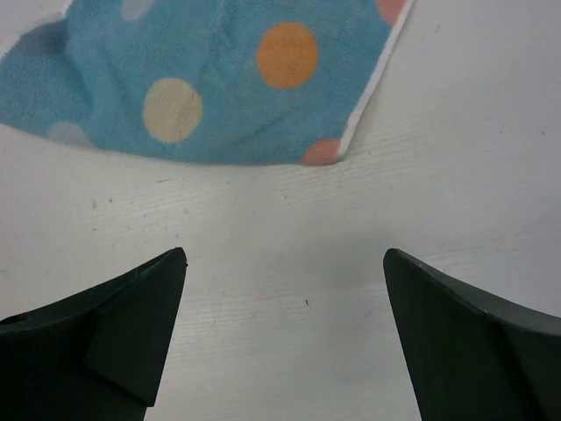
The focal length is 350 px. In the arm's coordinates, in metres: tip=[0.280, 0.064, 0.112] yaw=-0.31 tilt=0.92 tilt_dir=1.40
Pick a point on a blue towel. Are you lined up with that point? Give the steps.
Blue towel: at (189, 81)
Where the gripper would land, going straight down: (311, 245)
Offset right in the image ~ -0.091 m
Offset up in the image ~ 0.122 m
Image right, in the arm's axes = (cos(yaw), sin(yaw)) = (cos(-0.31), sin(-0.31)) = (0.952, -0.305)
Image up, in the arm's axes = (-sin(yaw), cos(yaw)) = (0.305, 0.952)
Move = offset right * image right + offset up * image up = -0.091 * (0.952, -0.305) + 0.122 * (0.305, 0.952) = (-0.049, 0.144) m
Target = tip + move = (0.280, 0.064) + (-0.049, 0.144) = (0.231, 0.208) m
Distance to move = sqrt((-0.049)**2 + 0.144**2) = 0.152 m
Lined up (within 0.02 m)? 0.152 >= 0.02, so no
